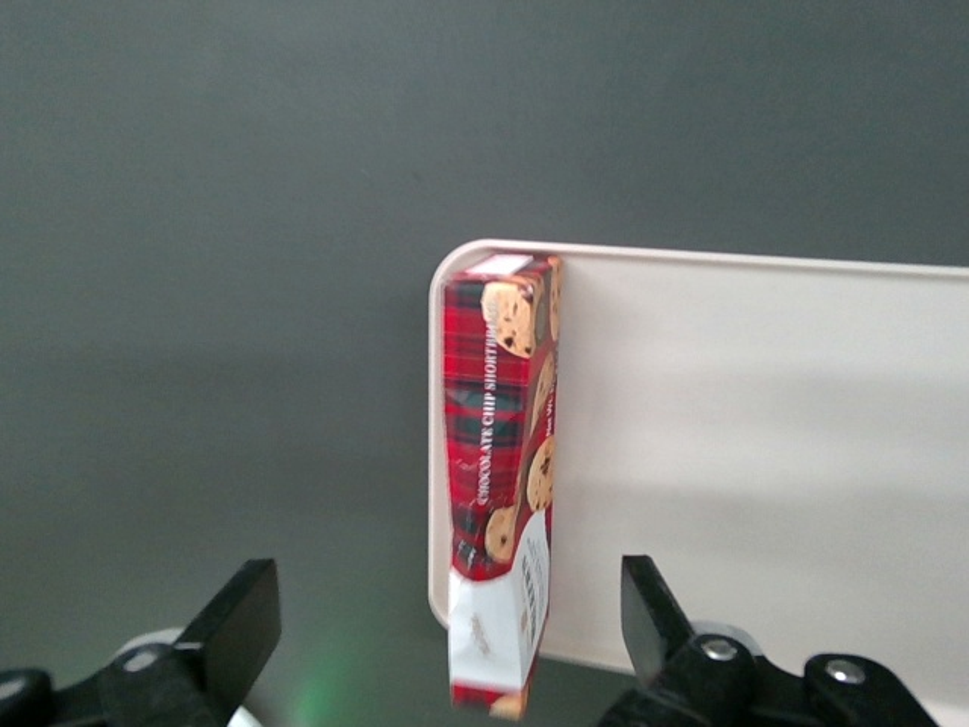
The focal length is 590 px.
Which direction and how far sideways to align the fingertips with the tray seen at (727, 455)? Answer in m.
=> 0.135 meters to the right, more or less.
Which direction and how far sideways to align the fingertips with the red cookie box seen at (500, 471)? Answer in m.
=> 0.017 meters to the right, more or less.
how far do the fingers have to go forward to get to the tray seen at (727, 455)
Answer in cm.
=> Still 13.6 centimeters.
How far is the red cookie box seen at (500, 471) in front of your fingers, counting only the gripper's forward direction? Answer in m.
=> Approximately 0.050 meters.
